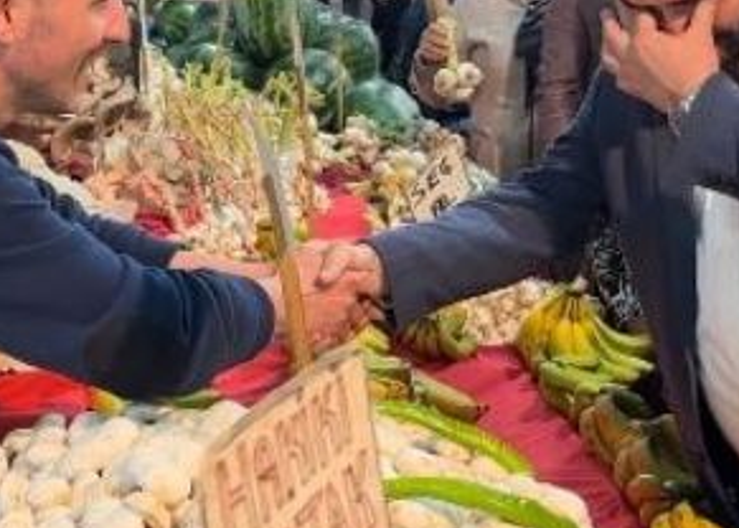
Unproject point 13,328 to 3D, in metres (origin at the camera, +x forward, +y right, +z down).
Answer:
(2.16, -0.43, 0.08)

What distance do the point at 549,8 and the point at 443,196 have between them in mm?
767

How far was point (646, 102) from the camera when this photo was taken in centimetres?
262

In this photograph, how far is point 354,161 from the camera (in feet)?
18.5

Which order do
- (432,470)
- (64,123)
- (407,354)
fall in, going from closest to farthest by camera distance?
(432,470)
(407,354)
(64,123)

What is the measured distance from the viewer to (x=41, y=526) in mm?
2056

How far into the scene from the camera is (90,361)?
222 cm

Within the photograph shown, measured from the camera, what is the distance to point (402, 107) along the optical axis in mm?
6172

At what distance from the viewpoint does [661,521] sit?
273 cm

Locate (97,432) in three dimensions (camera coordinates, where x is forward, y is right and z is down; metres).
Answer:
(2.25, -0.34, 0.21)

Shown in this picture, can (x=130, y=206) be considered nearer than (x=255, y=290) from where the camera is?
No

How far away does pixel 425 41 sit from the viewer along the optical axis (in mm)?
6191

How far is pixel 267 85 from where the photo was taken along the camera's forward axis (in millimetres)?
6112

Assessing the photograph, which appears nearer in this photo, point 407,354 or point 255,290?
point 255,290

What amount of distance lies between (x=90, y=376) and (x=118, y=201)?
2394 mm

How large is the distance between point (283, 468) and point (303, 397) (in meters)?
0.07

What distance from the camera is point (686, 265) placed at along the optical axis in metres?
2.60

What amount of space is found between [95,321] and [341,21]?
4759mm

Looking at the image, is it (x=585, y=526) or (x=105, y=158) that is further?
(x=105, y=158)

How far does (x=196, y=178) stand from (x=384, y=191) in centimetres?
58

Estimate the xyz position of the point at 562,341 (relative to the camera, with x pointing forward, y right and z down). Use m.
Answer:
(3.78, 0.41, 0.16)

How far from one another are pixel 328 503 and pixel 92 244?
0.87 m

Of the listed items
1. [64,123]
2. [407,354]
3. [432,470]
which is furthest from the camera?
[64,123]
